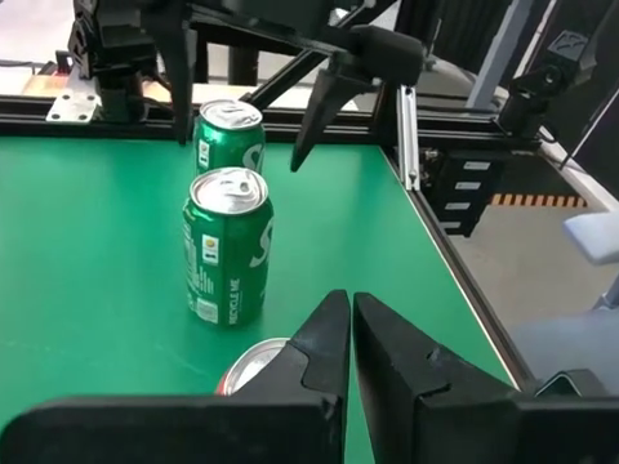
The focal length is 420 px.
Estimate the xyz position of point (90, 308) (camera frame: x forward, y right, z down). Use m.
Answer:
(0.345, -0.181, 0.064)

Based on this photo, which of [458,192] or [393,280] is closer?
[393,280]

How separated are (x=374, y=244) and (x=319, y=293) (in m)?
0.10

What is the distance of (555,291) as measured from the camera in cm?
162.8

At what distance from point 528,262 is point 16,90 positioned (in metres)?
1.79

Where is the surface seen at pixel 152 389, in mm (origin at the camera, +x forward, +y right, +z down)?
(302, -114, 115)

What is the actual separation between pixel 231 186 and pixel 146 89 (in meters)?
0.37

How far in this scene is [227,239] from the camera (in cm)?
28.1

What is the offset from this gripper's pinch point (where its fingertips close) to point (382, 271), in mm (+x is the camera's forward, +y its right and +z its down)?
(319, 64, 20)

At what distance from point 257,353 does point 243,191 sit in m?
0.13

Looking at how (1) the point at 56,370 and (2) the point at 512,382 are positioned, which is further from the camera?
(2) the point at 512,382

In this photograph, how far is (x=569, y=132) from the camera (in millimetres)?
2427

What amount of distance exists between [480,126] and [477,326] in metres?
0.41

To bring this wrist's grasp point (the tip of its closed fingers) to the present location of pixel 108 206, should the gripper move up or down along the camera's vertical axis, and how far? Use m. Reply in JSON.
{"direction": "up", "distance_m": 0.046}

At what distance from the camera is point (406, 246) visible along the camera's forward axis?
462 mm

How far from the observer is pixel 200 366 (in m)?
0.32

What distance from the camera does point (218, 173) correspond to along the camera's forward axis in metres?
0.30

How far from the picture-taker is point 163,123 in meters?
0.55

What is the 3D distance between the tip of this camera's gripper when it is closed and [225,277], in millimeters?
207

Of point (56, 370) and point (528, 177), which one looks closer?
point (56, 370)

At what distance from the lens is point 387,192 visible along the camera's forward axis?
1.753 feet

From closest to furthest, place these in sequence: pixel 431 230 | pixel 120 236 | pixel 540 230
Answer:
pixel 120 236 → pixel 431 230 → pixel 540 230

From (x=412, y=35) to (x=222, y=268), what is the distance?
1.306ft

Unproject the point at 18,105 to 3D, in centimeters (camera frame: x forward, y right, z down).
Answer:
(52.9, -36.9, -16.1)

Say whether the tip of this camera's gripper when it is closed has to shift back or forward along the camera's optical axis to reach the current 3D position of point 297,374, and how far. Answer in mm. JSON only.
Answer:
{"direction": "back", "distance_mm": 47}

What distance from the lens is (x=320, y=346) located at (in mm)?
73

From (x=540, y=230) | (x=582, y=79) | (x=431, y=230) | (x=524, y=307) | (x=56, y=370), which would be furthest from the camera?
(x=540, y=230)
